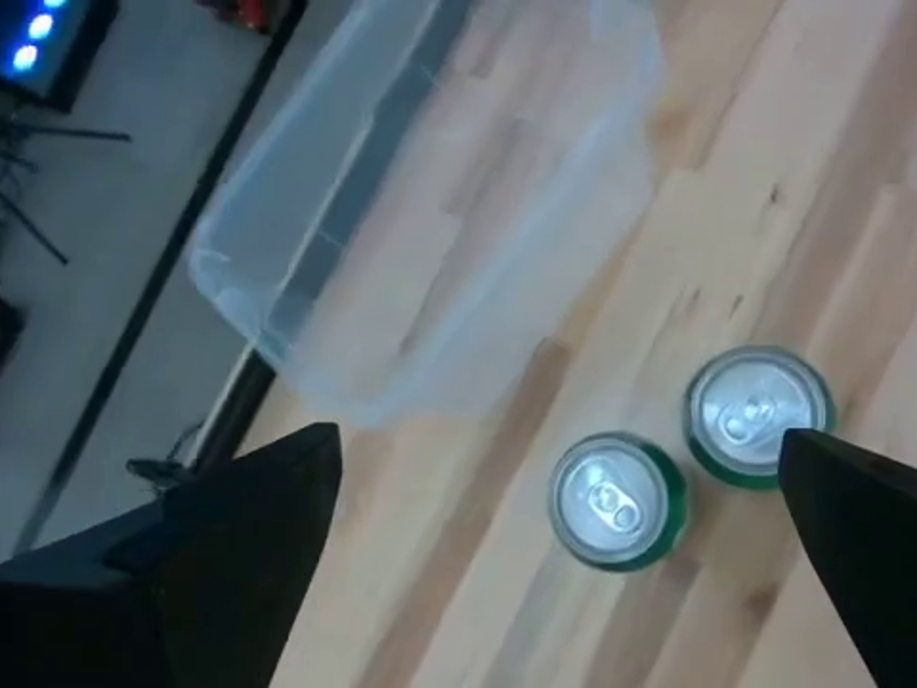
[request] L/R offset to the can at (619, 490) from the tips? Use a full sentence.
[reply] Lining my fingers up with the can at (619, 490) takes a sideways move of 3.9 centimetres right.
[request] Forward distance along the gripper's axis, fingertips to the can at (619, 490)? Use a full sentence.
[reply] Ignoring sideways offset, the can at (619, 490) is ahead of the fingertips along the gripper's axis by 14.1 centimetres.
